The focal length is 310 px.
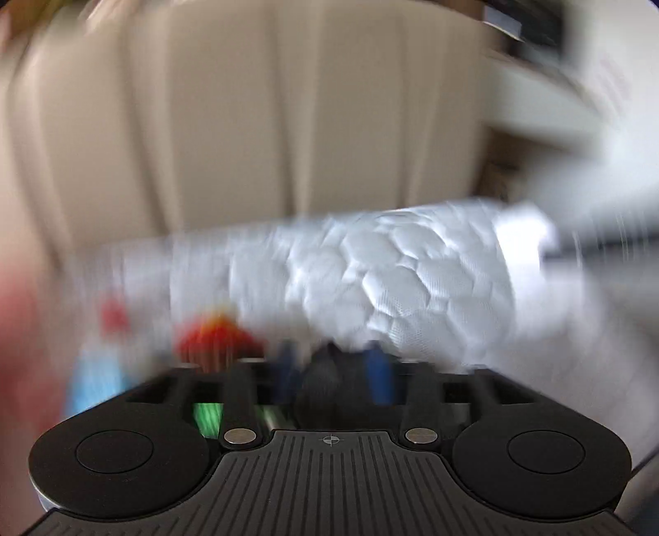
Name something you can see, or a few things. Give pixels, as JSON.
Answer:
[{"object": "black cap", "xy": [325, 383]}]

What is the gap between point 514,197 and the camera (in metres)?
1.238

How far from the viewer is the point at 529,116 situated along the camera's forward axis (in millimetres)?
585

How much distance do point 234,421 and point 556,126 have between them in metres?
0.980

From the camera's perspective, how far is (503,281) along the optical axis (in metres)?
0.341

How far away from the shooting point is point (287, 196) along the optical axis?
1.356 ft

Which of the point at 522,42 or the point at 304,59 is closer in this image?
the point at 304,59

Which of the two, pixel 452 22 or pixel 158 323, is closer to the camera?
pixel 158 323

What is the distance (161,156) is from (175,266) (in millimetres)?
136

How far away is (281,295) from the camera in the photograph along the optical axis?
31.4 centimetres

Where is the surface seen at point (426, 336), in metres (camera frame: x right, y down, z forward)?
(0.089, 0.059, 0.282)

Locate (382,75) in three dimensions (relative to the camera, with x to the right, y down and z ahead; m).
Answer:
(0.066, -0.265, 0.347)

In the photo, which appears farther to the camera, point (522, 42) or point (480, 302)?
point (522, 42)

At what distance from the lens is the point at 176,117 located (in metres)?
0.294

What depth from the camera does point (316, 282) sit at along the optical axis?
33.1 cm

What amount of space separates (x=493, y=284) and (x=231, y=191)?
350 mm

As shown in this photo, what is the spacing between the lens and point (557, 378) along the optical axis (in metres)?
0.238

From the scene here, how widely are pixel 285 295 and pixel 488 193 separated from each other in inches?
52.50
